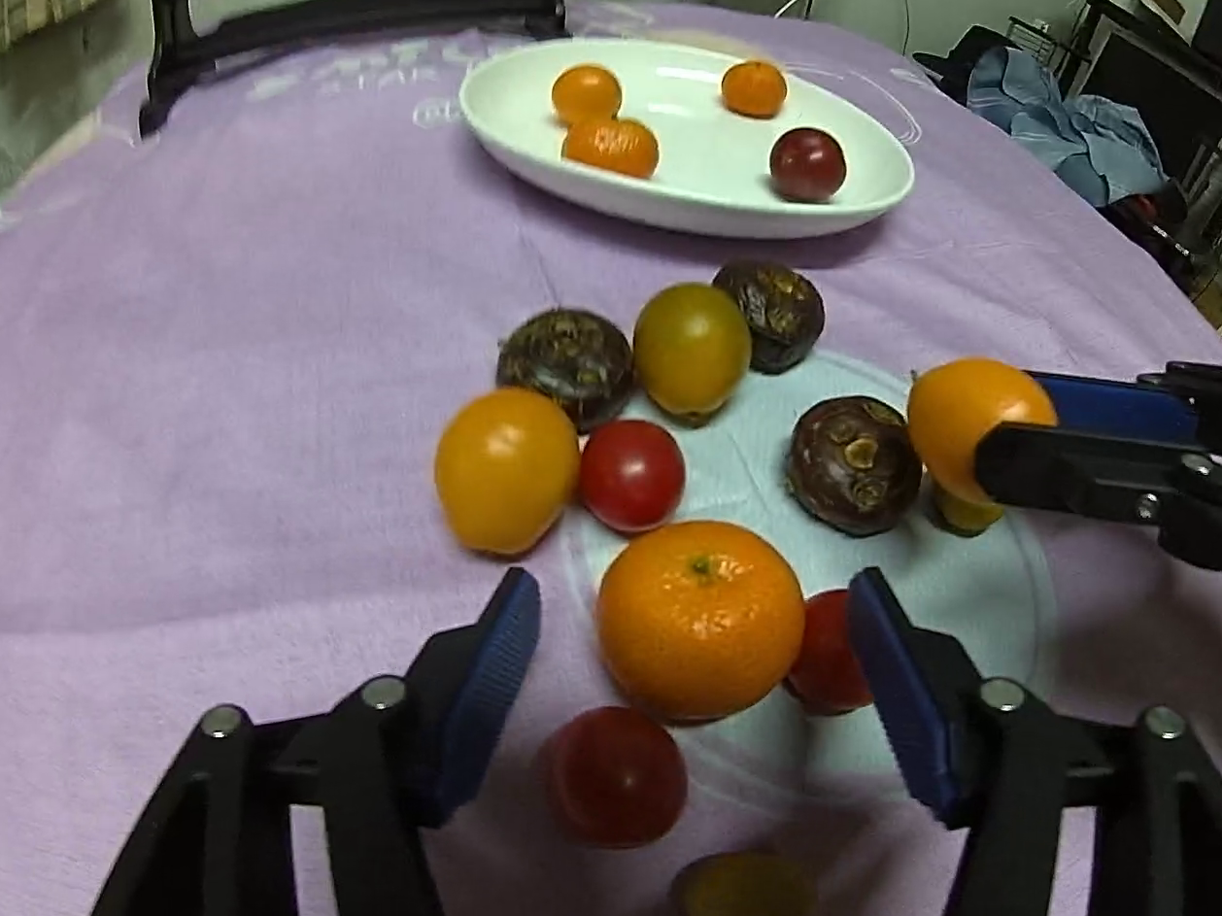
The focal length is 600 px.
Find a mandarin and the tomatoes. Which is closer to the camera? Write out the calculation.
Mandarin: at (699, 620), depth: about 10.8 cm
Tomatoes: at (631, 474), depth: about 14.3 cm
Depths: 10.8 < 14.3
Closer: mandarin
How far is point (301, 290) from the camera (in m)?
0.184
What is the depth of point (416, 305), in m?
0.191
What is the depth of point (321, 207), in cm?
21.7
